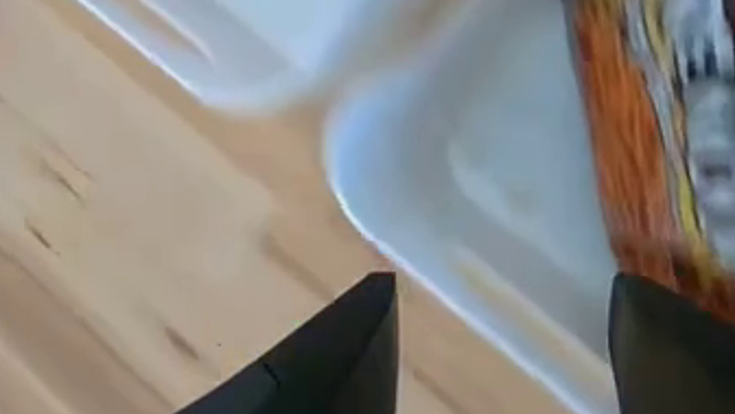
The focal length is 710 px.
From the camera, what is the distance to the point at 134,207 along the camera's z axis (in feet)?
0.95

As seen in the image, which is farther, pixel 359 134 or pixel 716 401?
pixel 359 134

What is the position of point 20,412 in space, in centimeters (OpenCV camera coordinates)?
(-14.8, 8.8, 32.0)

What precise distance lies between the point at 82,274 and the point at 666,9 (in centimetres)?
24.8

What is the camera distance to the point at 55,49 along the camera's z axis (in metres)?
0.30

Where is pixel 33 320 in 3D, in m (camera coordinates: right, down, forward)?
(-0.140, 0.048, 0.313)

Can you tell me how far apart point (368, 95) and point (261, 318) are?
94 millimetres

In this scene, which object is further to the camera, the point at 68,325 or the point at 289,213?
the point at 68,325

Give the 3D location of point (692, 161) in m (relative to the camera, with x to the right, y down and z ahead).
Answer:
(0.077, -0.011, 0.159)

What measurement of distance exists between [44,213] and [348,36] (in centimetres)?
15.3

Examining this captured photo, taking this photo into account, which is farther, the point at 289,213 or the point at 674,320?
the point at 289,213

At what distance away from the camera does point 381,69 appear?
0.25 metres

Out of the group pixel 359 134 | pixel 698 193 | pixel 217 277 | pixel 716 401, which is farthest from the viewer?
pixel 217 277

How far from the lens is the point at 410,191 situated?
0.25 m

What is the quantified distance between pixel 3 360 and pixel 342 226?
0.558 ft

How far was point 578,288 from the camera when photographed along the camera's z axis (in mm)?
230

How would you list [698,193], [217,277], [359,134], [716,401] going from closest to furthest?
[716,401] < [698,193] < [359,134] < [217,277]

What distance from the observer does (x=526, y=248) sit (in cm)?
23.6

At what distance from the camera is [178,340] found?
0.29 meters

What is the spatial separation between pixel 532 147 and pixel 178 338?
6.24 inches

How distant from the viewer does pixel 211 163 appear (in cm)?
27.7

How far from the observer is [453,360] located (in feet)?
0.81

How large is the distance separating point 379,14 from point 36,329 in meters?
0.20
